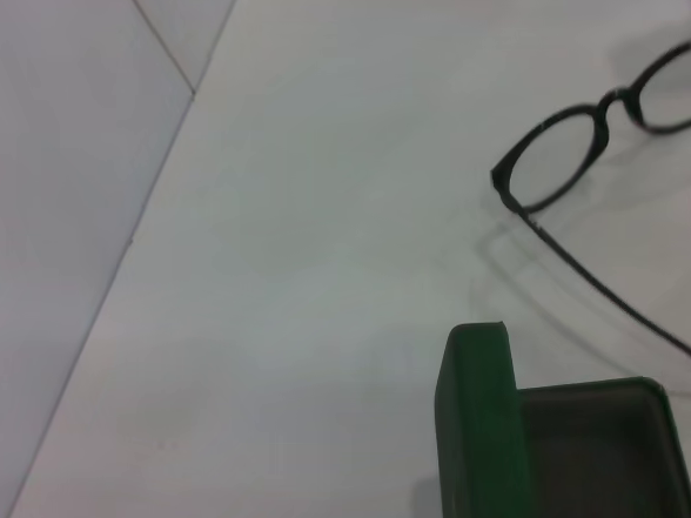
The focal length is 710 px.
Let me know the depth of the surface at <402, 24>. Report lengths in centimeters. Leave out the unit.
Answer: 50.0
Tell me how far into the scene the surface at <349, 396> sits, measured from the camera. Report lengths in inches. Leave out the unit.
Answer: 13.4
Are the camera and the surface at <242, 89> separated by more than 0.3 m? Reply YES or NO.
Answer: YES
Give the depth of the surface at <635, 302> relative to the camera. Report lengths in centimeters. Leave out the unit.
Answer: 32.3
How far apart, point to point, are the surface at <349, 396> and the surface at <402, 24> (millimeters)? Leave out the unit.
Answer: 281
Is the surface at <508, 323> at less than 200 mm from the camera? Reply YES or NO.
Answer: NO
